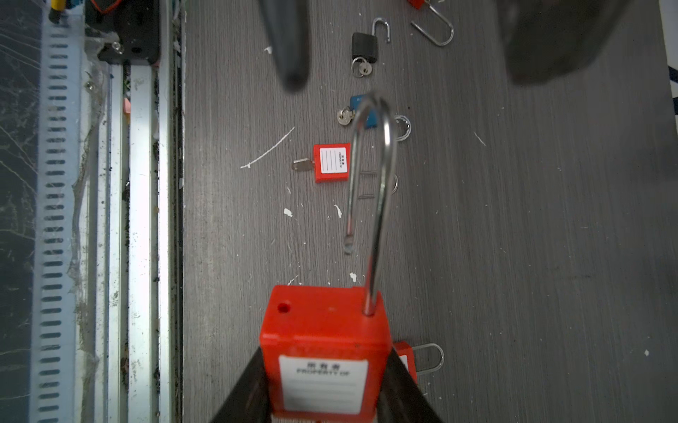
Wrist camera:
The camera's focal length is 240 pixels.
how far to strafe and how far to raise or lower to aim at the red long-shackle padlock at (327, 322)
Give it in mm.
2 millimeters to the right and 27 millimeters up.
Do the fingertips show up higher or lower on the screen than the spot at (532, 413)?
In the camera image, the fingertips appear higher than the spot at (532, 413).
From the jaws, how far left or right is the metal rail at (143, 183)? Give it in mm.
197 millimeters to the left.
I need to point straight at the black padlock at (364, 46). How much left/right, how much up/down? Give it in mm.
You'd go 53 millimeters to the right and 129 millimeters up.
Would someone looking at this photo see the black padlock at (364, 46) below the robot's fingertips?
No.
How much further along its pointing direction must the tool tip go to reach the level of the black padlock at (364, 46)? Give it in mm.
Around 290 millimeters forward.
